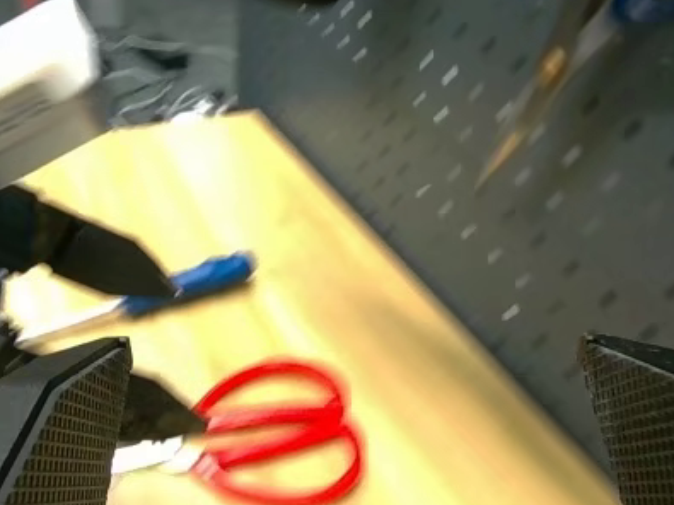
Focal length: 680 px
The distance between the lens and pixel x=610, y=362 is 0.10 m.
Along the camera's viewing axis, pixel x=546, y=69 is 0.27 m out.
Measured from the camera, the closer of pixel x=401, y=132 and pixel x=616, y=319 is pixel x=616, y=319.
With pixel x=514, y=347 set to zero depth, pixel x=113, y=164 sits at 0.16 m.
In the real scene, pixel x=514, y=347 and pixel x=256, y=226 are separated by 0.20 m, point to point.
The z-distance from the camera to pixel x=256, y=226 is 0.49 m.
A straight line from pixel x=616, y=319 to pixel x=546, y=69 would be 0.12 m long.
